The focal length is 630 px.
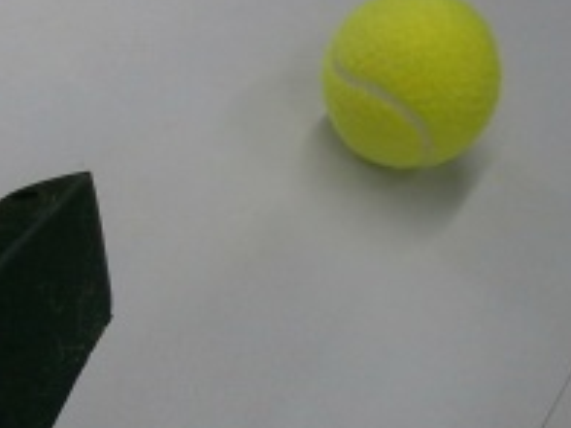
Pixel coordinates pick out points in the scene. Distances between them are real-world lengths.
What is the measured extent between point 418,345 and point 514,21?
0.209m

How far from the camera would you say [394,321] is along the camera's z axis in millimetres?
214

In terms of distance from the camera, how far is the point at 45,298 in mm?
83

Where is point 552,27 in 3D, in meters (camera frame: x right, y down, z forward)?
(0.144, -0.100, 0.339)

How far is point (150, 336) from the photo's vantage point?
0.655ft

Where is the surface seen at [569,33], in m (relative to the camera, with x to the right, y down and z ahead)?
(0.153, -0.097, 0.337)

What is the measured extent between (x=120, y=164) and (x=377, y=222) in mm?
98

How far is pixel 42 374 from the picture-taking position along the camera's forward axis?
3.21 inches

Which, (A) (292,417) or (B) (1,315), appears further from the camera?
(A) (292,417)

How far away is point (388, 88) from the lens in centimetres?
21.7

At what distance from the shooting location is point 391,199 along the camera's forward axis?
24.8 cm

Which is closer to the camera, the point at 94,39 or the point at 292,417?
the point at 292,417

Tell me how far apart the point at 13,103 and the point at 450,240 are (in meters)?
0.176

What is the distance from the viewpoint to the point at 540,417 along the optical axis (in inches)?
7.85

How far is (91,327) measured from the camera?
0.310ft

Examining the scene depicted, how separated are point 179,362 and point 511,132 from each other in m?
0.181

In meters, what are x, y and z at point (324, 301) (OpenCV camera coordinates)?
(0.014, 0.030, 0.216)

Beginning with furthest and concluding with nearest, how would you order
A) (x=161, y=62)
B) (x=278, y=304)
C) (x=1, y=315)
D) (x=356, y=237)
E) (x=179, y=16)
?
(x=179, y=16) → (x=161, y=62) → (x=356, y=237) → (x=278, y=304) → (x=1, y=315)

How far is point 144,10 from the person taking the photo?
0.981 feet

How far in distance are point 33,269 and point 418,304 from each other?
0.162 meters

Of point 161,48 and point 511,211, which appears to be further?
point 161,48

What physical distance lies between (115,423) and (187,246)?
6.6 cm

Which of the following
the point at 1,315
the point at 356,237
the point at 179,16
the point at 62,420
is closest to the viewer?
the point at 1,315
